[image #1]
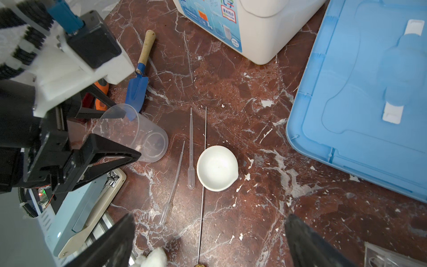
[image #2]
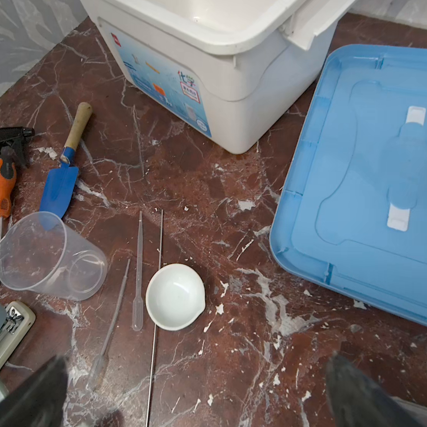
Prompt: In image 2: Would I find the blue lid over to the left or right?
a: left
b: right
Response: b: right

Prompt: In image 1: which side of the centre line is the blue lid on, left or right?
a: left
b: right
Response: b: right

